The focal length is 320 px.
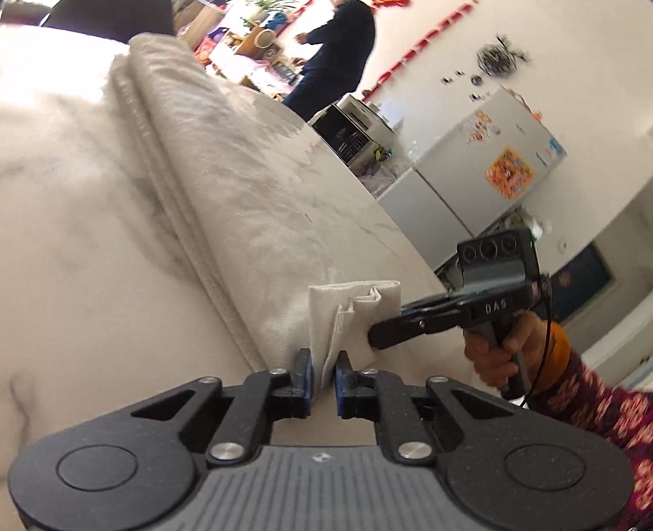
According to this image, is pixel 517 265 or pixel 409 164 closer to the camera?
pixel 517 265

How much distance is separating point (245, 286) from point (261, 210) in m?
0.058

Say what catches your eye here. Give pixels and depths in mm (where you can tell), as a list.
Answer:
- marble table (50, 199)
- man (334, 49)
- off-white fabric shopping bag (191, 156): 177 mm
- fridge (479, 165): 1546 mm

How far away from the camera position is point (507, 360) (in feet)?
0.888

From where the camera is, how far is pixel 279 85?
8.387 feet

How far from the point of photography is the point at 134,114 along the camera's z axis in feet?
0.613

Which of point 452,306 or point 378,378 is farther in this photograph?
point 452,306

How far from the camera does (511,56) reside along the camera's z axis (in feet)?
5.752

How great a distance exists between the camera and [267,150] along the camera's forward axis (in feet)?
1.131

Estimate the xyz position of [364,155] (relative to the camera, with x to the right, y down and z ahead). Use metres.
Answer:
(0.266, -0.779, 2.166)

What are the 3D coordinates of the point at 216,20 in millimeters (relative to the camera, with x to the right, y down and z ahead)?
(-1353, -3117, 2978)

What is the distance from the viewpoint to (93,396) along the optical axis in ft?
0.264

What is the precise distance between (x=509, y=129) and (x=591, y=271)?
2.563m

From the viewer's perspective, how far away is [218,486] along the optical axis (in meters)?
0.042

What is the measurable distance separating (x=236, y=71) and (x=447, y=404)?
340.2cm

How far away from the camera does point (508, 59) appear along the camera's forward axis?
5.816ft

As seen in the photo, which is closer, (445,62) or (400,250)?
(400,250)

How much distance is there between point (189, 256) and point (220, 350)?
5.4cm
